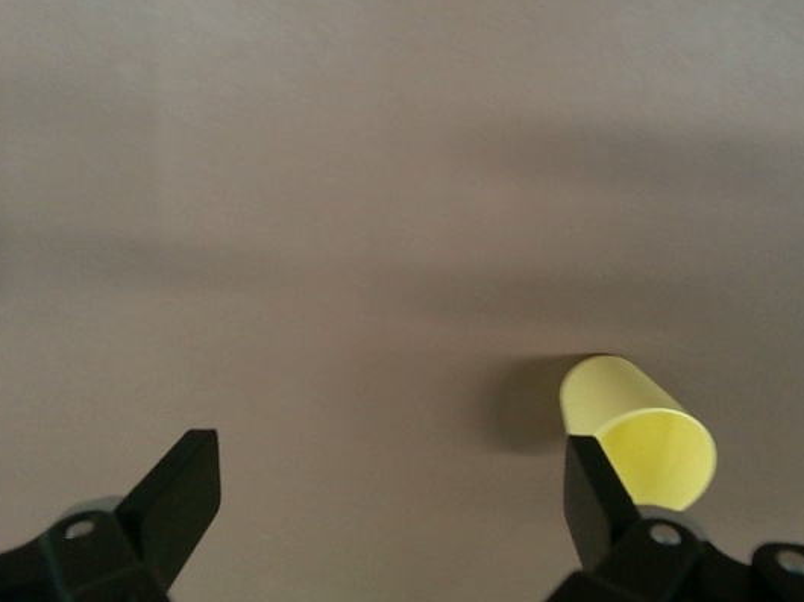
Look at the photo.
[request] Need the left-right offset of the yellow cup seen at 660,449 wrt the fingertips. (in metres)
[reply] Approximately 0.153 metres to the right.
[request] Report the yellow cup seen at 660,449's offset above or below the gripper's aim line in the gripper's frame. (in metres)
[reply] Go 0.083 metres down.
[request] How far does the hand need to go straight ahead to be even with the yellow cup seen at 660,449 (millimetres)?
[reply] Roughly 195 millimetres.
